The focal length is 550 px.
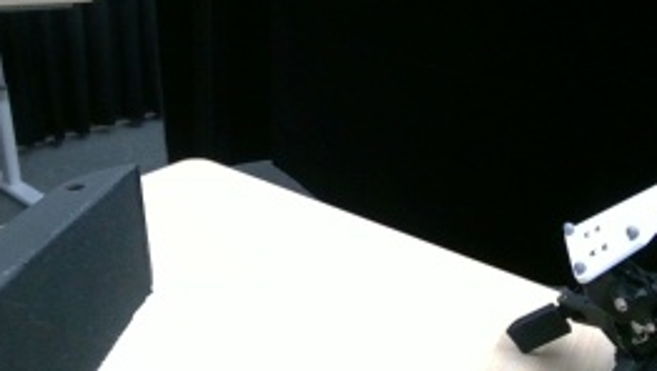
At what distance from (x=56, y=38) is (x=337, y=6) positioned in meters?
1.437

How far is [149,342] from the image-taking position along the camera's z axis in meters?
0.391

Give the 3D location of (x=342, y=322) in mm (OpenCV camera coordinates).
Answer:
(11, 103, 422)

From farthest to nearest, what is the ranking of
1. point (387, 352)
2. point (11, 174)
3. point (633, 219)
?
point (11, 174), point (387, 352), point (633, 219)

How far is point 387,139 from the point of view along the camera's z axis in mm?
1501

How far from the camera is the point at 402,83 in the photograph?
1413 mm

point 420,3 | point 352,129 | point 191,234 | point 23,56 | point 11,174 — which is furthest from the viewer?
point 23,56

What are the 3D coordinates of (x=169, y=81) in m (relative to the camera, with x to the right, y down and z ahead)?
(-0.493, -0.326, 1.705)

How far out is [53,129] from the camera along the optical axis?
2.437 m

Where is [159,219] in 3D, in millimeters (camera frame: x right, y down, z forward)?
(-163, 32, 542)

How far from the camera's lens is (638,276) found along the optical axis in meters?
0.281

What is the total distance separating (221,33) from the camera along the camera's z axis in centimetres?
164.0

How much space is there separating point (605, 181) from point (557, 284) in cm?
28.2

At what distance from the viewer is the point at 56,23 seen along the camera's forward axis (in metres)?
2.304

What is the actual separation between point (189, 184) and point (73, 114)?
7.057 feet

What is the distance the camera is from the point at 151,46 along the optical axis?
2.666m

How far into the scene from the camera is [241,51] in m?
1.715

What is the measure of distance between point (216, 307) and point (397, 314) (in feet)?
0.459

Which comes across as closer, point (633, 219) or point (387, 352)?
point (633, 219)

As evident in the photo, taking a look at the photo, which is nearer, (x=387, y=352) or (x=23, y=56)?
(x=387, y=352)

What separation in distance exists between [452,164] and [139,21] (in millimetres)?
1864

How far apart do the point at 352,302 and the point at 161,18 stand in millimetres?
1407

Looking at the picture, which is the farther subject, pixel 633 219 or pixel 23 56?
pixel 23 56
